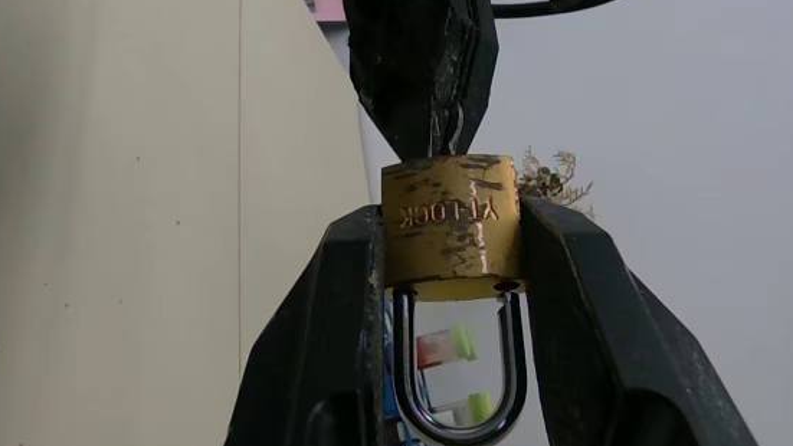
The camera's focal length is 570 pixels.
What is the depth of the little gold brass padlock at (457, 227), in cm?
9.4
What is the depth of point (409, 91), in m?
0.12
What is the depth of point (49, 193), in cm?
25.1
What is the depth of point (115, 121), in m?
0.32
